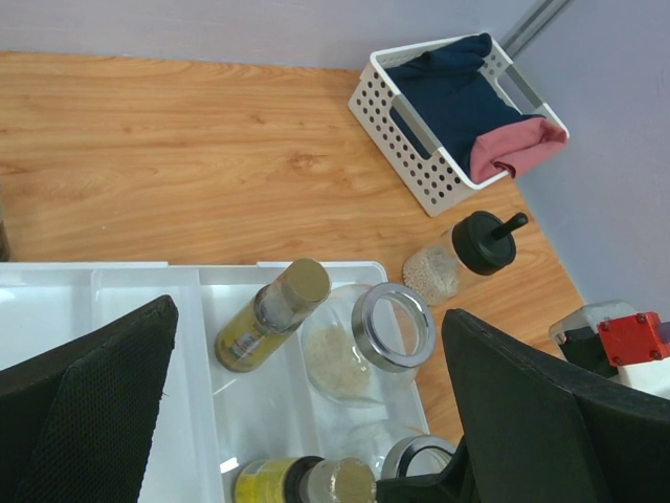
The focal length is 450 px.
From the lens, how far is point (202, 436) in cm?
34.4

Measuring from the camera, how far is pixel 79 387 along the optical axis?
8.3 centimetres

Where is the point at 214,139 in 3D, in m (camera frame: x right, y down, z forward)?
(-0.131, -0.121, 0.484)

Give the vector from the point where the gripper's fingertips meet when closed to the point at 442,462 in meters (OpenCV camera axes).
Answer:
(0.082, 0.126, 0.164)

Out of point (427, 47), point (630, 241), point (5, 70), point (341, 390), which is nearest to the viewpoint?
point (341, 390)

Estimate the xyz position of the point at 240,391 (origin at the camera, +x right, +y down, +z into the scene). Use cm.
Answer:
(-8.0, 11.7, 37.4)

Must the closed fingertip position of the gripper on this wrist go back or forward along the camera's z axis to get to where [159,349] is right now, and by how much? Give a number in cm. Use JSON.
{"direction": "back", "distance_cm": 2.0}

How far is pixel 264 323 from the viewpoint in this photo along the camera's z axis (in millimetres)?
301

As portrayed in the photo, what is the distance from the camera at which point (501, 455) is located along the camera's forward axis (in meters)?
0.10

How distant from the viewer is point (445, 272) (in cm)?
46.7

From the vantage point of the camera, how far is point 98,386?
0.09 metres

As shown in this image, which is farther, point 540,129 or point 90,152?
point 540,129

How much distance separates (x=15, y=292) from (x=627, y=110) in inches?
29.79

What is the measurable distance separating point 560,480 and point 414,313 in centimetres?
28.4

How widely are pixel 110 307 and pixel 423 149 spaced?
383mm

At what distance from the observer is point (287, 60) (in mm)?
585

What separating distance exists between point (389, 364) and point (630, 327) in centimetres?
17.8

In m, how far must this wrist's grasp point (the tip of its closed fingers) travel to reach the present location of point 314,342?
0.25

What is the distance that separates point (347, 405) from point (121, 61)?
0.42 metres

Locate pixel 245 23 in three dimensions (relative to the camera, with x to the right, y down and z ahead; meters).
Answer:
(-0.101, -0.257, 0.506)

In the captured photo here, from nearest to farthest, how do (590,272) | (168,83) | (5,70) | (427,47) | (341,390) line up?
(341,390)
(5,70)
(168,83)
(427,47)
(590,272)

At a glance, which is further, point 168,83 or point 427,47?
point 427,47

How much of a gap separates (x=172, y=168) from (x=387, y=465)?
1.092 feet

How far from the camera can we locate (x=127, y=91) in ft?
1.51

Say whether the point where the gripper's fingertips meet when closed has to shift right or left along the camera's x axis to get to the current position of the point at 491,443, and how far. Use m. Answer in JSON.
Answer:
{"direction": "right", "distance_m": 0.046}

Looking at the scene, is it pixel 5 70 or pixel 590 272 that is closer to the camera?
pixel 5 70

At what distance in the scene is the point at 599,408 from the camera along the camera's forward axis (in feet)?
0.24
